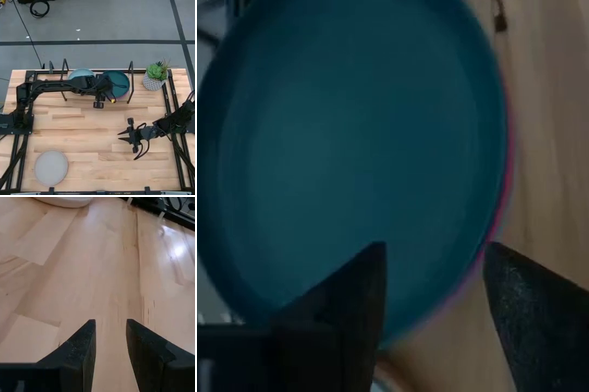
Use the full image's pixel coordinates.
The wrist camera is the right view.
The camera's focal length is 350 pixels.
### Estimate the sideways and vertical offset of the teal plate near (x=331, y=163) from the gripper's line of sight. Use cm. Answer in a sentence.
For the TCP to aim directly at the teal plate near (x=331, y=163), the required in-plane correction is 5.7 centimetres left and 0.4 centimetres up.

### Would the teal plate near (x=331, y=163) remain out ahead of the end effector after it moves 8 centimetres forward? Reply YES or NO.
YES

